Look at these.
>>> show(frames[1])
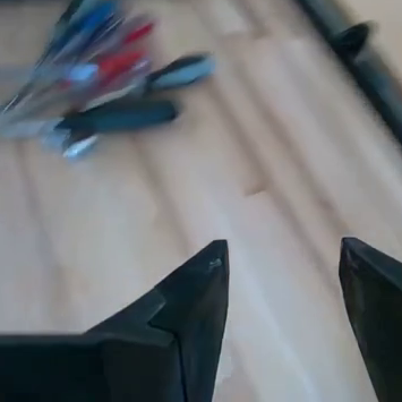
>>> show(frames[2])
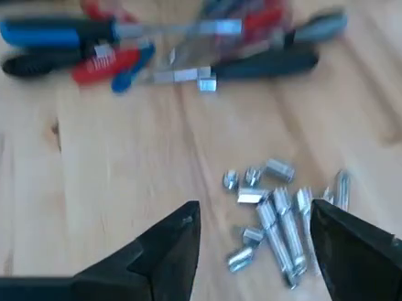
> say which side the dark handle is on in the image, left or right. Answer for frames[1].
Left.
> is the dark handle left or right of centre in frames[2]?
Right.
